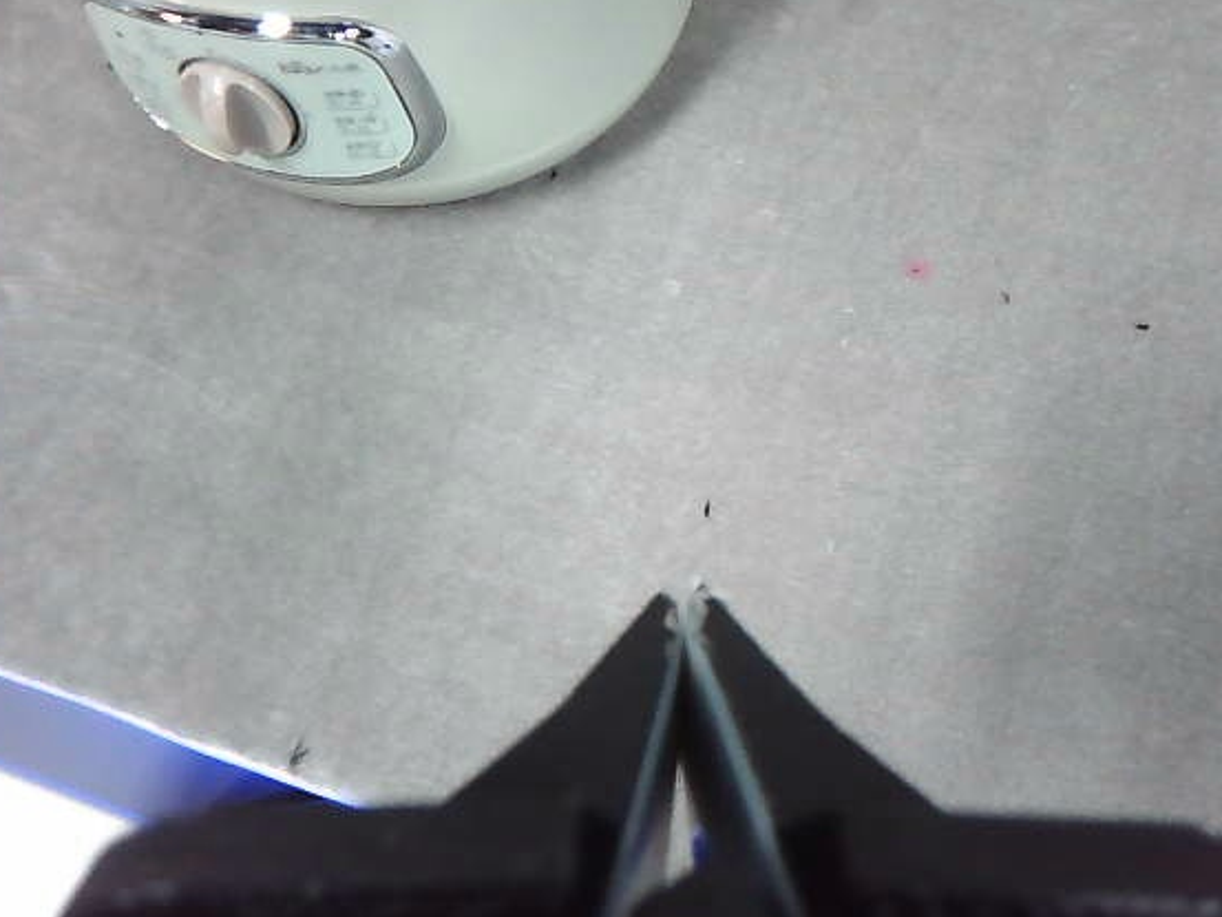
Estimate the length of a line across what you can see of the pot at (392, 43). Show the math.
Actual size ≈ 20.6 cm
Edges: (102, 51), (670, 51)
Apparent size = 670 - 102 = 568 px
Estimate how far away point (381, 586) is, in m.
0.362
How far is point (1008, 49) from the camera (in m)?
0.447
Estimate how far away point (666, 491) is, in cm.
37.3
